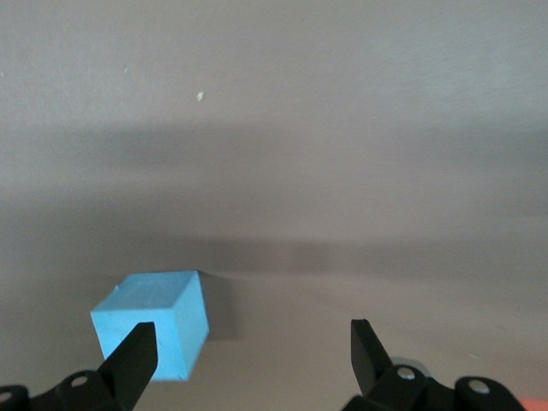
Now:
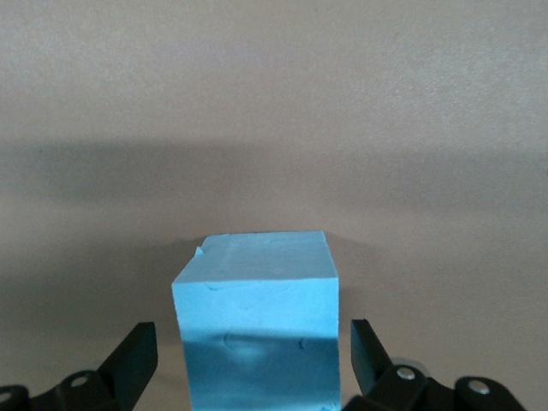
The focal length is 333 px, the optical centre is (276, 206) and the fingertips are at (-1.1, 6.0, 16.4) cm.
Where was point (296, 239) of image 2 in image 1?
[175, 278]
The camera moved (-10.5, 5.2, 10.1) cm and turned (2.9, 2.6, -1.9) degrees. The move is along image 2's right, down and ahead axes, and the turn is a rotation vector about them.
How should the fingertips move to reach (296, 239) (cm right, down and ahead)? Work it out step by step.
In image 1: (175, 278)
Lens distortion: small
With the camera's turn undone = (175, 278) rotated by (-2.9, -2.6, 1.9) degrees = (154, 293)
Parallax in x = 154 - 296 = -142 px
Pixels from centre = 154 - 276 = -122 px
Depth = (focal length * move right - pixels from centre * move ahead) / parallax = (333 * (-10.5) - (-122) * 10.1) / (-142) = (-3496.5 - (-1232.2)) / (-142) = -2264.3 / (-142) = 15.9 cm
Right of the camera = (x - centre x) * depth / focal length = (296 - 276) * 15.9 / 333 = 1.0 cm
Down from the camera = (y - centre y) * depth / focal length = (239 - 206) * 15.9 / 333 = 1.6 cm
Offset = (right, down, depth) - fingertips = (1.0, 1.6, 15.9) - (-1.1, 6.0, 16.4) = (2.1, -4.4, -0.5) cm
Between the fingers? no
